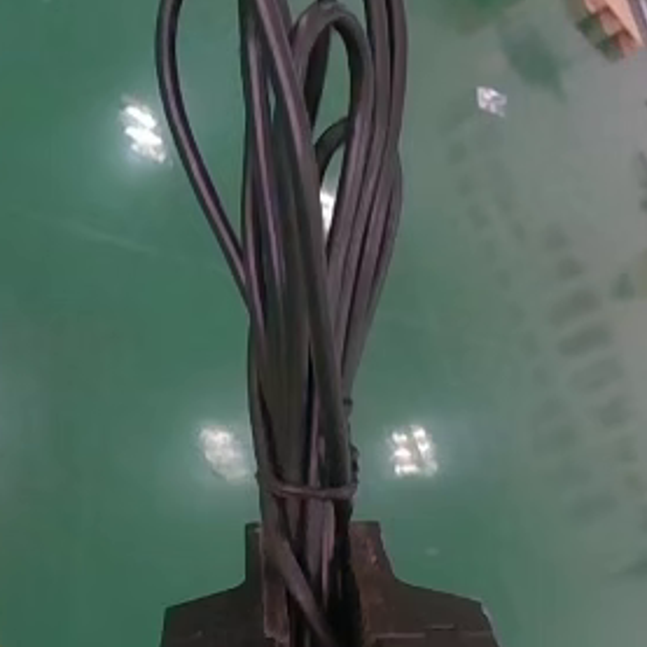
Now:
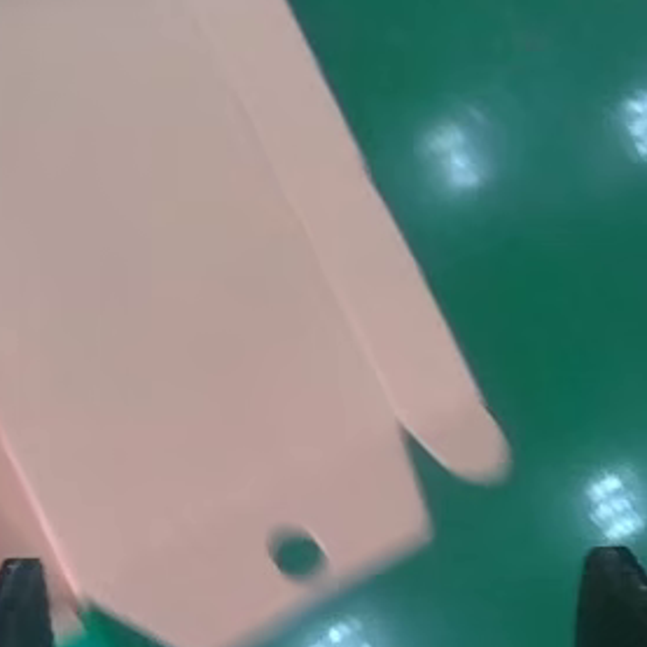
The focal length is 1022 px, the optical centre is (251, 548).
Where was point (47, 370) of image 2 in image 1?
out of view
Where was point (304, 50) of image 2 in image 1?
out of view
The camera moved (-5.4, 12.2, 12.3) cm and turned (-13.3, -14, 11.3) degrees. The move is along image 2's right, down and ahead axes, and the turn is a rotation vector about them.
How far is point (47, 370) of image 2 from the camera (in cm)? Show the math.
Match in image 1: out of view, so can't triangulate
Estimated depth ≈ 39.3 cm
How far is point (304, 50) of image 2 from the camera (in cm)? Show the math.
Match in image 1: out of view, so can't triangulate
Estimated depth ≈ 50.3 cm
